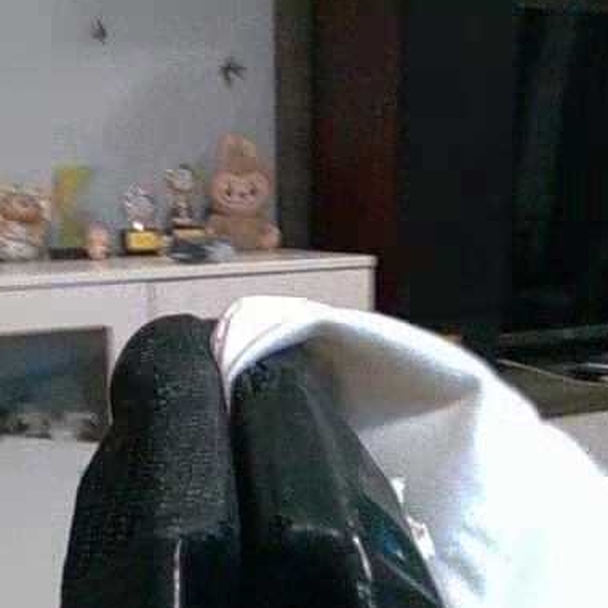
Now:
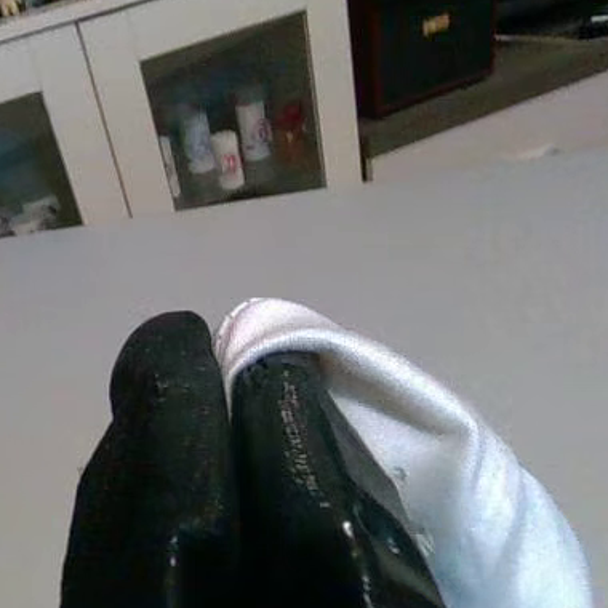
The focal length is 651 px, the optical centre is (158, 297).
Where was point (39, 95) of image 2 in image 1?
[103, 328]
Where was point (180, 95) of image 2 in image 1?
hidden
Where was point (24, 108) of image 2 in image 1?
[89, 336]
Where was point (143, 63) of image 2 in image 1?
hidden
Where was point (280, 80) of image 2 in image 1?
hidden
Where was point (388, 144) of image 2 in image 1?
hidden
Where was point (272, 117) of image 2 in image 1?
hidden
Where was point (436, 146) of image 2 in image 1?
hidden
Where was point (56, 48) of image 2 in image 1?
[128, 296]
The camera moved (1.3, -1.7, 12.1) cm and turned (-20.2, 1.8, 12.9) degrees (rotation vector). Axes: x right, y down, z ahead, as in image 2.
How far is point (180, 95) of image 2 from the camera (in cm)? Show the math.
Match in image 1: hidden, so can't triangulate
Depth by eye ~ 90.7 cm
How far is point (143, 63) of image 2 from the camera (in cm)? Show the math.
Match in image 1: hidden, so can't triangulate
Depth by eye ~ 83.4 cm
